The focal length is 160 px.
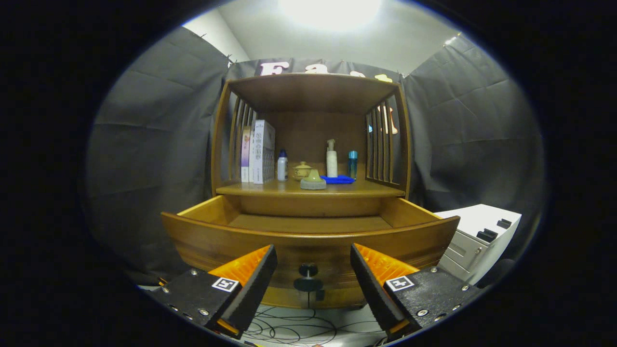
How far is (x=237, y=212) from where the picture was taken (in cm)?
46.8

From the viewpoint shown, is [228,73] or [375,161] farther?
[228,73]

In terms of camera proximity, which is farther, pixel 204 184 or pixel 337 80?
pixel 204 184

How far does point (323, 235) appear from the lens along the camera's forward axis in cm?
16.8

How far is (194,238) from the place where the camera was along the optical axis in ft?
0.549

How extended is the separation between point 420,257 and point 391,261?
0.146 meters

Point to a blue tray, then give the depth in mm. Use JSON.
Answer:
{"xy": [338, 179], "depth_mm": 566}

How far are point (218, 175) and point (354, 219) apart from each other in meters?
0.443

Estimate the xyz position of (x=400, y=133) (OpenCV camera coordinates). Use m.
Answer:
(0.253, -0.152, 0.386)

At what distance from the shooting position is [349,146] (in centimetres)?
71.7

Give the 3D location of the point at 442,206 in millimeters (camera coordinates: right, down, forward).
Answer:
(899, 212, 800)

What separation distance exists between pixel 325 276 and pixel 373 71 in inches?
70.58

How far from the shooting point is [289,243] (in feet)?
0.549

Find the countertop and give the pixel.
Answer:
(276, 189)

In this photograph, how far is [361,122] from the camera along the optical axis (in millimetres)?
705

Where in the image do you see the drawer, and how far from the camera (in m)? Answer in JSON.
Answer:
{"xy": [308, 241], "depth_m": 0.167}

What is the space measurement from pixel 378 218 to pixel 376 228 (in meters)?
0.087

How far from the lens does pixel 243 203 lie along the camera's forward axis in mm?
497

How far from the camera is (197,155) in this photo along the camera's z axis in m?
0.833

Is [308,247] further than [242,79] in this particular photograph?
No
